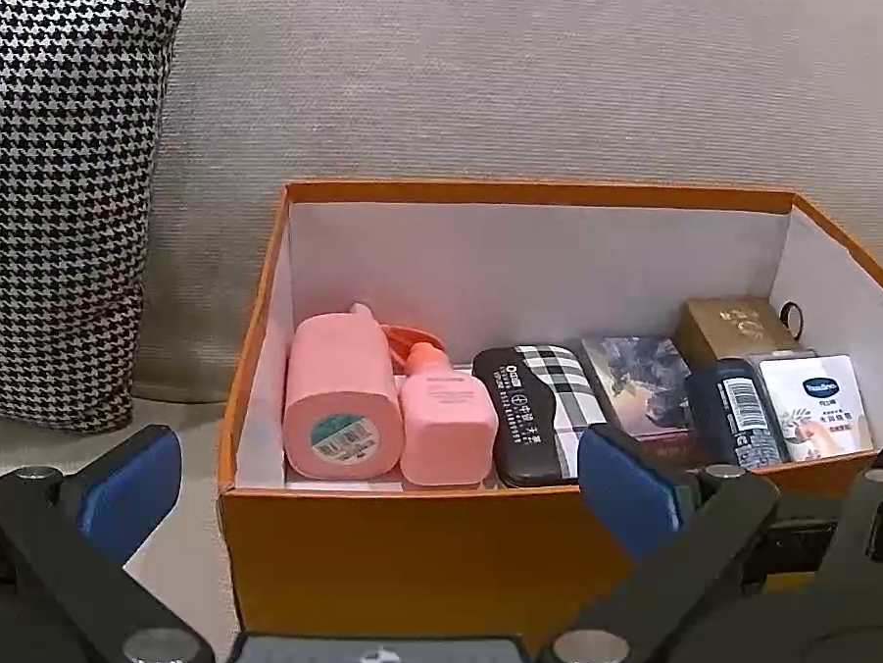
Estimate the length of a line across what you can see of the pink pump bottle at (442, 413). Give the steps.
True size ~ 4.2 cm
Endpoints: (401, 414), (495, 412)
Size in pixels = sqrt((495 - 401)**2 + (414 - 412)**2) = 94 px
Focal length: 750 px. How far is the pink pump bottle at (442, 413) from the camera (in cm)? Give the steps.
Depth = focal length * true size / size in pixels = 750 * 4.2 / 94 = 33.5 cm
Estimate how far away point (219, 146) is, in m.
0.389
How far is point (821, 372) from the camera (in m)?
0.316
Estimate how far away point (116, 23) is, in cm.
28.6
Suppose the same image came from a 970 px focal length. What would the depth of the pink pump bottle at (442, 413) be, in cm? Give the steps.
Depth = focal length * true size / size in pixels = 970 * 4.2 / 94 = 43.3 cm
